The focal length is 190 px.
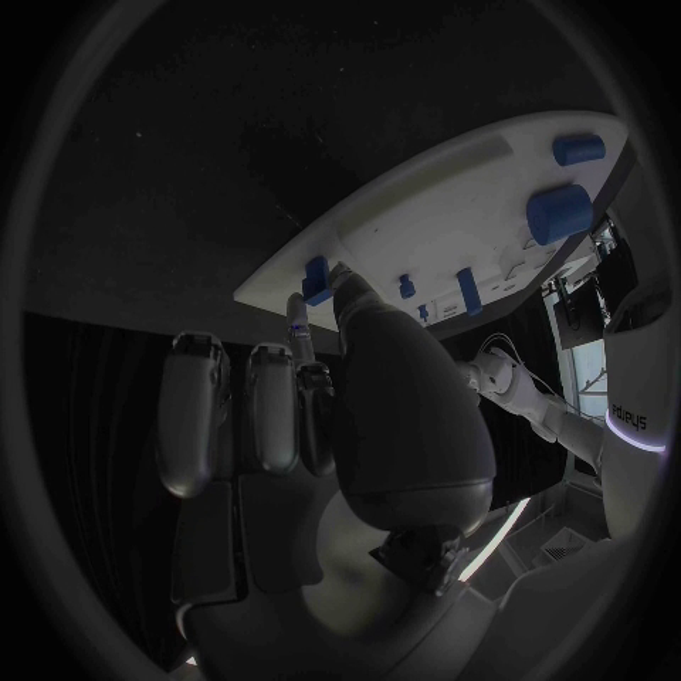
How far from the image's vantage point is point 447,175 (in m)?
0.075

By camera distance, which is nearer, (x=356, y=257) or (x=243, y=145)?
(x=243, y=145)

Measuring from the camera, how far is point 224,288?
0.156m

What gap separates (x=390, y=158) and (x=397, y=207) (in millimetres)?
23

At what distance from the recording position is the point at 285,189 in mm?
92

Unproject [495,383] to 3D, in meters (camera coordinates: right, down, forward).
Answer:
(0.390, 0.087, 0.364)

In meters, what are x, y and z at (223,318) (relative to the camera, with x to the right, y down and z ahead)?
(-0.135, -0.020, 0.206)

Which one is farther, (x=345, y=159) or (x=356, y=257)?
(x=356, y=257)

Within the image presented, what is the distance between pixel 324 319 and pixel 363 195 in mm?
172

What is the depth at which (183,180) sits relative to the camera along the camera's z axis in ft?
0.215

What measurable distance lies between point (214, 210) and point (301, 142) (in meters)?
0.059

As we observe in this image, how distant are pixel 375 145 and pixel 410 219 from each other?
0.039 metres

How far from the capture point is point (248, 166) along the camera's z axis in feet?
0.242

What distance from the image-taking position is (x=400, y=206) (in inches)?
3.51

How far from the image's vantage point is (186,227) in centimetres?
9.0

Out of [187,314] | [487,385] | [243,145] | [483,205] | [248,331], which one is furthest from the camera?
[487,385]

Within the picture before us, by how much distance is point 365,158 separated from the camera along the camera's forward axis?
83 millimetres

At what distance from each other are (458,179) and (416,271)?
8.5 centimetres

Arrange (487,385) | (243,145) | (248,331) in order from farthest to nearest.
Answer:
(487,385) > (248,331) > (243,145)

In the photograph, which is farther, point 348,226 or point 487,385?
point 487,385

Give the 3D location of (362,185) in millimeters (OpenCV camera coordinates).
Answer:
(16, -72, 97)

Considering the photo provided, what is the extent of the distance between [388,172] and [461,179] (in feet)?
0.134

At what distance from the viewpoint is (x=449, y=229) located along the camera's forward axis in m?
0.108
